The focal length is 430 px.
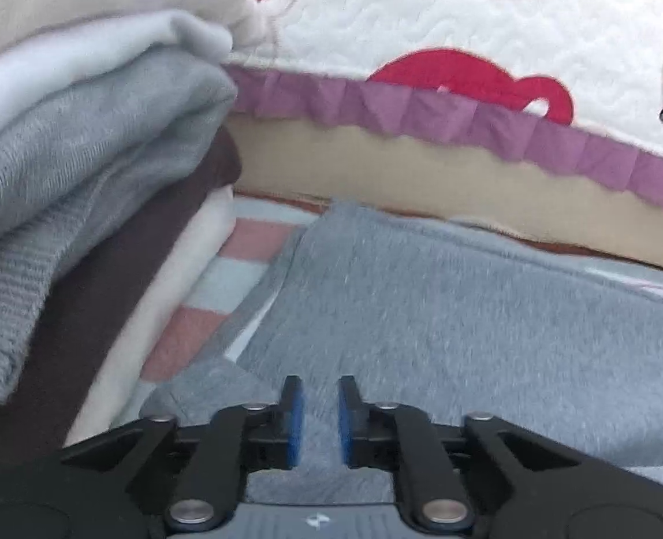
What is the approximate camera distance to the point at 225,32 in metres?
0.253

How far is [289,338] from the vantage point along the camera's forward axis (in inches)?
11.29

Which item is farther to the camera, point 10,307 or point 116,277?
point 116,277

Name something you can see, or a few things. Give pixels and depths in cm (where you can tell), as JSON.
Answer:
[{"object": "quilted white cover", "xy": [541, 15], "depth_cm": 31.6}, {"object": "striped sheet", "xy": [247, 241], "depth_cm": 38.2}, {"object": "grey sweatshirt", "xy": [483, 333]}]

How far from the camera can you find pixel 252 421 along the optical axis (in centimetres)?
9.7

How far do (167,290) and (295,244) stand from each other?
128 mm

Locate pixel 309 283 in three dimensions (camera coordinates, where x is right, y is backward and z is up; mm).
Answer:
(-17, -332, -11)

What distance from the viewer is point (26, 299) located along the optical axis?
0.430 feet

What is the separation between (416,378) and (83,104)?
0.795 feet

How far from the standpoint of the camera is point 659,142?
0.335 meters

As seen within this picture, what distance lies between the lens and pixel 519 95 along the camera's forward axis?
35.9 cm

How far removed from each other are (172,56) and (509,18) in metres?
0.301

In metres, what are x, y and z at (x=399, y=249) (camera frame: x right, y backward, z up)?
(0.057, -0.359, 0.017)

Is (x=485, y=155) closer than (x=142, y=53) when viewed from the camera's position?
No

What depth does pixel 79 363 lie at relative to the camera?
0.596 ft

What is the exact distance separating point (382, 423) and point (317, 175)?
0.367 metres

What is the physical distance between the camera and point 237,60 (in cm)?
38.7

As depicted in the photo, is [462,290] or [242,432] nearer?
[242,432]
